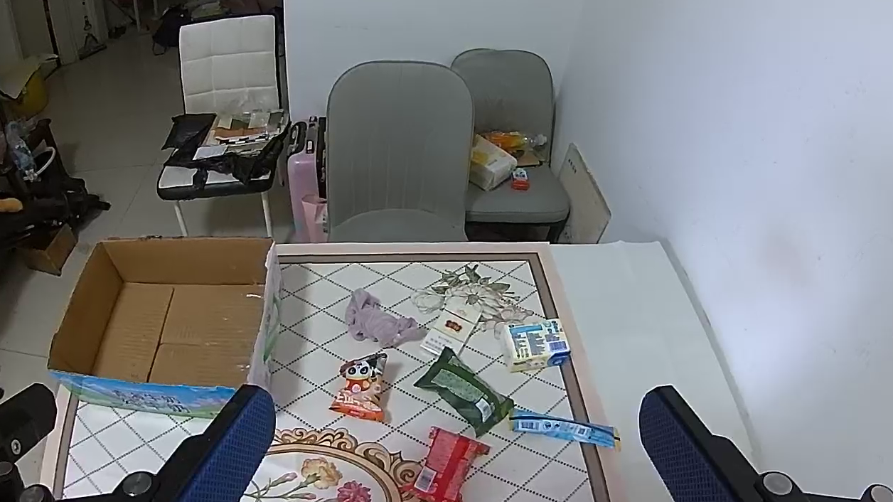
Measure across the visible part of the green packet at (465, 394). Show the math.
Physical size ≈ 12.1 cm
Edges: (431, 365), (497, 421)
Size in pixels = √((497 - 431)² + (421 - 365)²) = 87 px
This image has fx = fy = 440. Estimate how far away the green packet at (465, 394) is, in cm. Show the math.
Depth = focal length · physical size / size in pixels = 440 · 12.1 / 87 = 61.2 cm
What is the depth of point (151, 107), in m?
2.291
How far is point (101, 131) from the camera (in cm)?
208.3
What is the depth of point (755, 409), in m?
0.616
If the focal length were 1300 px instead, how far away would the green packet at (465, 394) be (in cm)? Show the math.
Depth = focal length · physical size / size in pixels = 1300 · 12.1 / 87 = 180.8 cm
